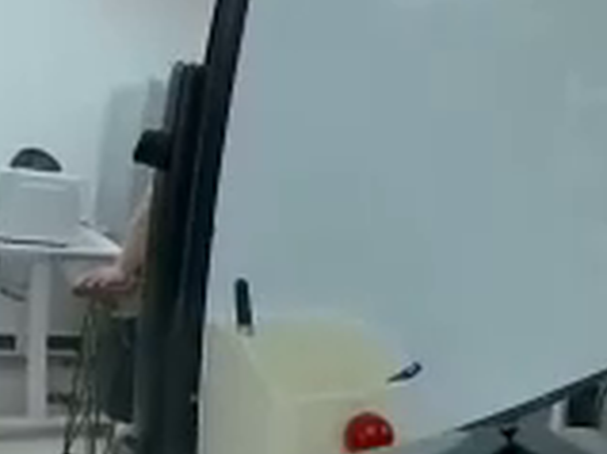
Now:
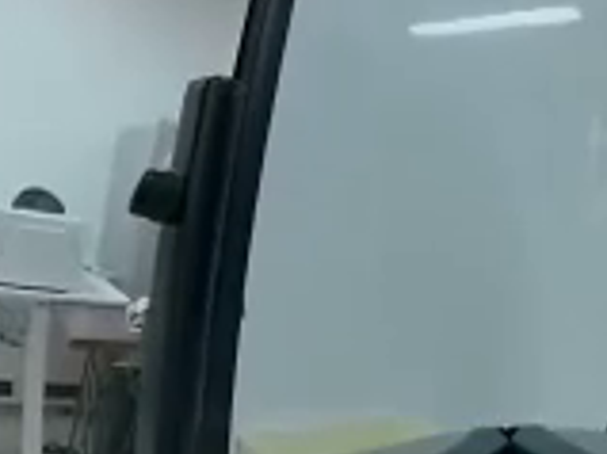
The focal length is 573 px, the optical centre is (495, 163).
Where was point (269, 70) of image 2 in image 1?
[229, 61]
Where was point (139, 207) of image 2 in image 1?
[141, 159]
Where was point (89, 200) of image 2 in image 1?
[84, 158]
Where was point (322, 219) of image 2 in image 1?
[273, 164]
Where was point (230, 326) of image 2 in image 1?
[205, 239]
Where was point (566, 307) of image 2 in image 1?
[487, 240]
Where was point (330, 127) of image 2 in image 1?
[278, 96]
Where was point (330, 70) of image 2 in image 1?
[277, 54]
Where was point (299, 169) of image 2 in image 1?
[255, 128]
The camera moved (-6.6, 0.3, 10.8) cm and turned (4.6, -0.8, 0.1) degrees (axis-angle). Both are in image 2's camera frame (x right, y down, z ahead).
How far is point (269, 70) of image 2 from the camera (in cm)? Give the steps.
Same point in image 1: (229, 61)
Lens distortion: too large to triangulate
Estimated depth ≈ 28.2 cm
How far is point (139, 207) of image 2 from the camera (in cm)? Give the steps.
Same point in image 1: (141, 159)
Lens distortion: too large to triangulate
Estimated depth ≈ 23.5 cm
